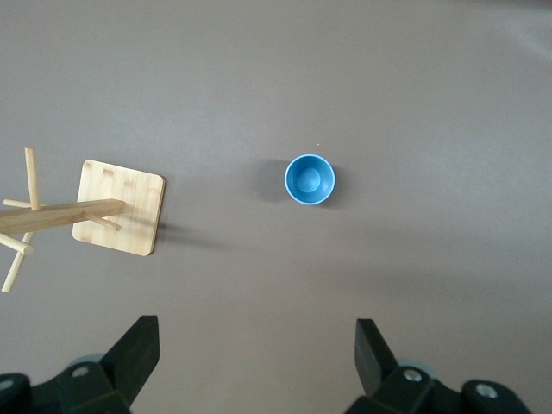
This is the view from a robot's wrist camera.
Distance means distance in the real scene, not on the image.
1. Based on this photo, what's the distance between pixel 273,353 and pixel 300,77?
21.0 inches.
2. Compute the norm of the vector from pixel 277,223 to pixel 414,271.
10.9 inches.
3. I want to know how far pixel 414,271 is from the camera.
25.0 inches.
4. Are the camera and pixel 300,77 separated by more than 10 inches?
Yes.
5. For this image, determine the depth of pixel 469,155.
24.1 inches.
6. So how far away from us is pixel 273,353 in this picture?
26.0 inches.
